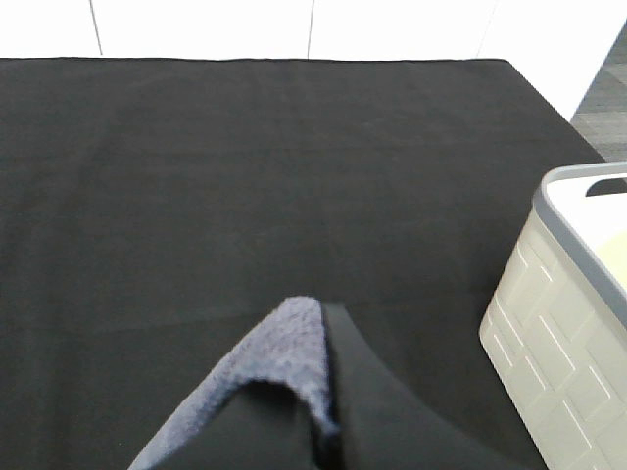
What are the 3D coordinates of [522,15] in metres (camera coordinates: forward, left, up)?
(1.079, -0.466, 0.439)

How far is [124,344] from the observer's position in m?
0.500

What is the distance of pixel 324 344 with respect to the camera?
9.7cm

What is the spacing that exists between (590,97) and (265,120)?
2.321m

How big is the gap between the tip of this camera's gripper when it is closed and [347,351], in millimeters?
30

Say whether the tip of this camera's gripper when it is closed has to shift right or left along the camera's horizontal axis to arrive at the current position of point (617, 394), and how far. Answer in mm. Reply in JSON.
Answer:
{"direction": "right", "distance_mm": 229}

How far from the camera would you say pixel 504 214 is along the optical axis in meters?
0.704

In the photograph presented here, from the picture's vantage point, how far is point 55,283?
0.545m

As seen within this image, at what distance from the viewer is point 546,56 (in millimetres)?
1175

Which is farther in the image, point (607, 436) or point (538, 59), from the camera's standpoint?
point (538, 59)

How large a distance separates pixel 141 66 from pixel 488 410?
812 millimetres

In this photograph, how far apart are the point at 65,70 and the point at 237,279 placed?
1.905ft

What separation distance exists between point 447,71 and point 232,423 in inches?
41.19

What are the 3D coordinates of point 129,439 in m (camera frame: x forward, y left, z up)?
(0.433, 0.161, -0.200)

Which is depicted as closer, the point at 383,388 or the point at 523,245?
the point at 383,388

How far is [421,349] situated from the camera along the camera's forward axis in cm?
52.9

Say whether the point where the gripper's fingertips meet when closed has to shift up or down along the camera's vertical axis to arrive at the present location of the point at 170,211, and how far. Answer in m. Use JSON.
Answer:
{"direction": "up", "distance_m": 0.034}

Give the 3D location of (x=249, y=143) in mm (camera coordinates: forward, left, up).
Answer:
(774, 100, 112)

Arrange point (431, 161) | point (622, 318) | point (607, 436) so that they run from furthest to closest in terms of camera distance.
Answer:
point (431, 161) > point (607, 436) > point (622, 318)

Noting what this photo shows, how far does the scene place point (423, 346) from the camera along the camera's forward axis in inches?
20.96

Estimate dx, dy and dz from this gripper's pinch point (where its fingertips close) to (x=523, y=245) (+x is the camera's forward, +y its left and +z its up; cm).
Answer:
(33.6, -19.9, 0.2)

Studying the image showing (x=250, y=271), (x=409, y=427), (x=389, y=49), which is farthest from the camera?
(x=389, y=49)

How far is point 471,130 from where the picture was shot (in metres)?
0.863

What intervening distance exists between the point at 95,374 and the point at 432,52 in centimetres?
93.0

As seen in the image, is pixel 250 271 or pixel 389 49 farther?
pixel 389 49

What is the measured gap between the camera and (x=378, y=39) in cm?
103.2
